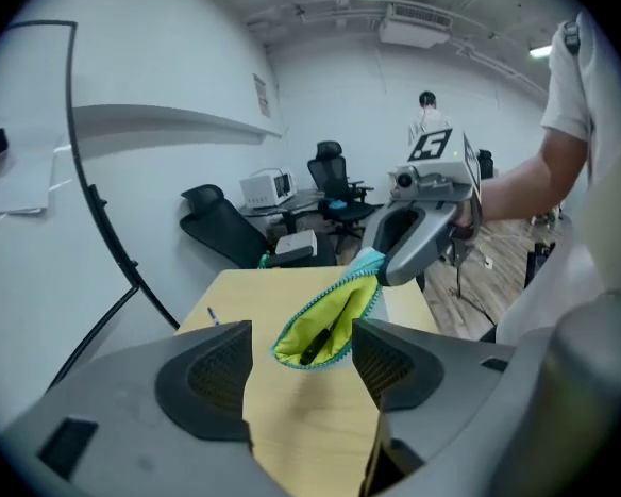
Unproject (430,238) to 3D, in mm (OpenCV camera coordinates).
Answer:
(102, -8, 121)

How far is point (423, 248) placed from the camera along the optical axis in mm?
121

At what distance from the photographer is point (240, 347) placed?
72 mm

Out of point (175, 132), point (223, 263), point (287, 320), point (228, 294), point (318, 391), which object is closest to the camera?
point (318, 391)

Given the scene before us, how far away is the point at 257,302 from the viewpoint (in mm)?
395

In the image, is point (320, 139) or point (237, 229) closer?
point (237, 229)

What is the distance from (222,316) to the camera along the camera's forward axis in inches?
14.25

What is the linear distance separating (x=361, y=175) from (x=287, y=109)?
5.466 ft

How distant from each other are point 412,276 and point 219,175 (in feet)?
4.625

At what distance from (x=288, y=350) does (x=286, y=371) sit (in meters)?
0.178

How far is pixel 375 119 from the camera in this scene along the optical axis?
2081 millimetres

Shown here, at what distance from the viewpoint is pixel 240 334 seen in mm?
73

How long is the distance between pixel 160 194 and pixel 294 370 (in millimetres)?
992

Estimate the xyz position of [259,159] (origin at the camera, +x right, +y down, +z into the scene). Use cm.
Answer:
(-62.1, -111.6, 178.3)

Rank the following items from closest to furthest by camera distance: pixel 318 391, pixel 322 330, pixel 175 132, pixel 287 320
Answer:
pixel 322 330 < pixel 318 391 < pixel 287 320 < pixel 175 132

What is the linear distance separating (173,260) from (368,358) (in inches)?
40.15

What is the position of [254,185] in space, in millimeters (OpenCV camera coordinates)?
(-421, -477, 1127)

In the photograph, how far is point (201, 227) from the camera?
0.773m

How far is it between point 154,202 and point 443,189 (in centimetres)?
105.7

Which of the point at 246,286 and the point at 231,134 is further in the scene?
the point at 231,134

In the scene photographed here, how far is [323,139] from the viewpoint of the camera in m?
2.346

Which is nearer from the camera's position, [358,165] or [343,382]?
[343,382]

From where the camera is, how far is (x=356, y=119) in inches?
83.50
